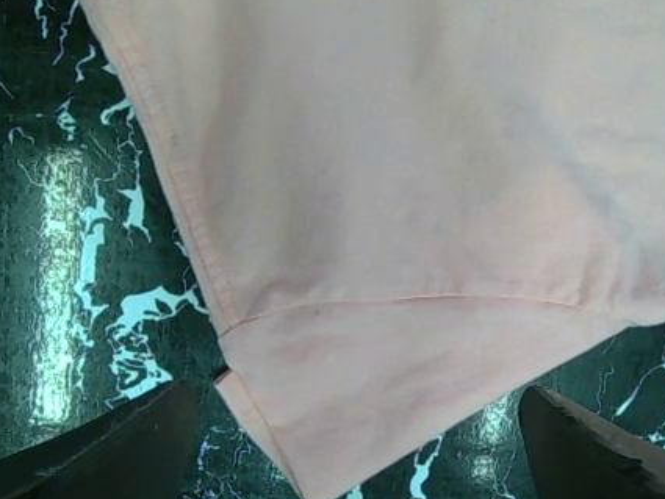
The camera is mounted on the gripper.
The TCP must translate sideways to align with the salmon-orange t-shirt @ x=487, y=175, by 5.5 cm right.
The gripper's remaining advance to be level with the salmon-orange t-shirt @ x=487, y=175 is 14.1 cm.
